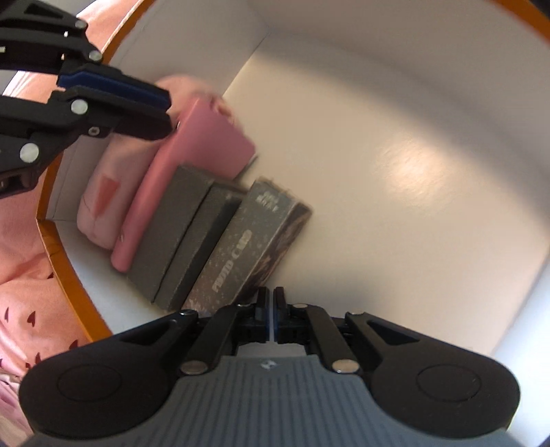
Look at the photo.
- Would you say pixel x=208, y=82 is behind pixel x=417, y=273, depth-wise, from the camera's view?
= Yes.
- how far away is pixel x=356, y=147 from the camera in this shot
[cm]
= 16.1
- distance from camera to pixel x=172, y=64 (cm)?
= 15.2
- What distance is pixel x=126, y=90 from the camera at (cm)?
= 10.0
